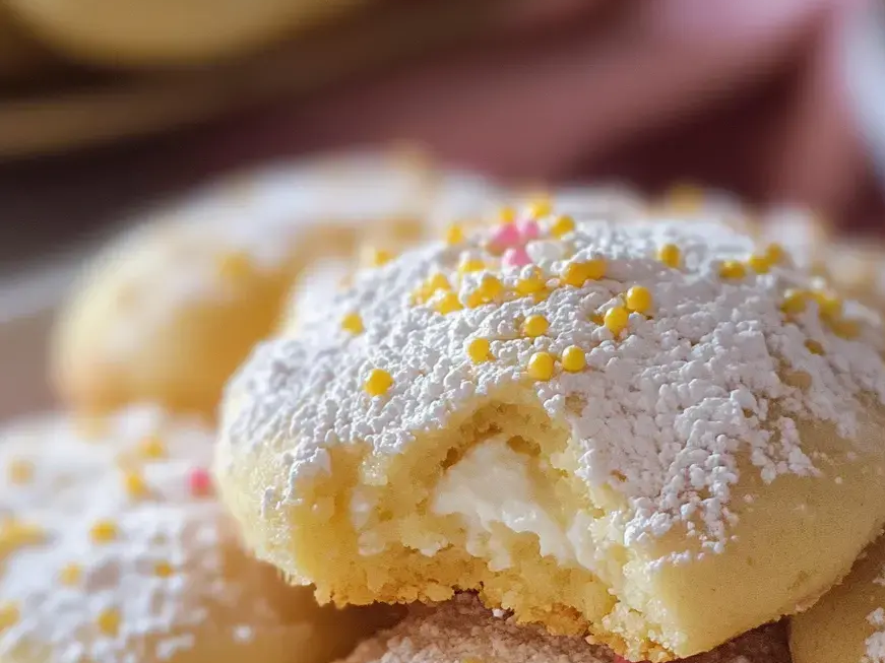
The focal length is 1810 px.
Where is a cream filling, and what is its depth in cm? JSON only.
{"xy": [509, 509], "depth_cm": 16.5}
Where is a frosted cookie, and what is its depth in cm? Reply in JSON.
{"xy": [576, 432], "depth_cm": 16.0}
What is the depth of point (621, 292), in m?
0.171
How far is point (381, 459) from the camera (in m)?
0.164
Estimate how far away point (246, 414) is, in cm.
17.6
